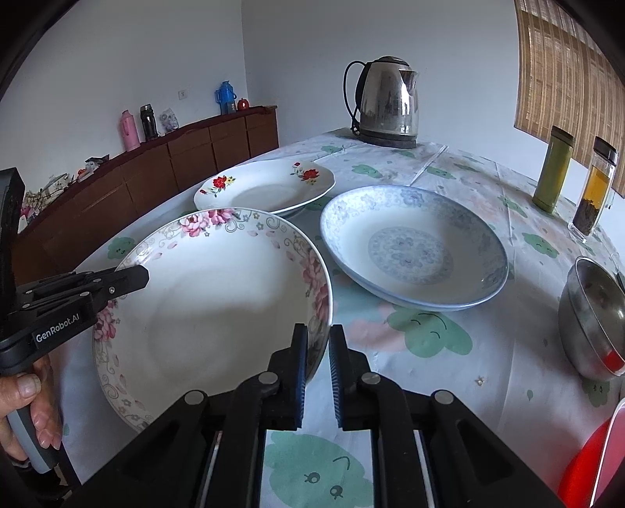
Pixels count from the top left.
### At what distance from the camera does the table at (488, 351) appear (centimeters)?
Close to 13.4 cm.

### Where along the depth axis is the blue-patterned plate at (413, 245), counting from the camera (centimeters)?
Depth: 21.8 cm.

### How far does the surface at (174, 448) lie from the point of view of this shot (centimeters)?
About 4.2 cm.

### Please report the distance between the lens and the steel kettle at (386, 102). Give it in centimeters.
46.4 cm, roughly.

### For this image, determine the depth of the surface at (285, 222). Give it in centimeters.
The camera is 17.1 cm from the surface at (285, 222).

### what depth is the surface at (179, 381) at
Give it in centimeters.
Around 12.9 cm.

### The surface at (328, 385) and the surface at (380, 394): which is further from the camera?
The surface at (328, 385) is further.

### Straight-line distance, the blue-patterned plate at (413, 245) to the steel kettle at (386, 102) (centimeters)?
46.4 cm or so.

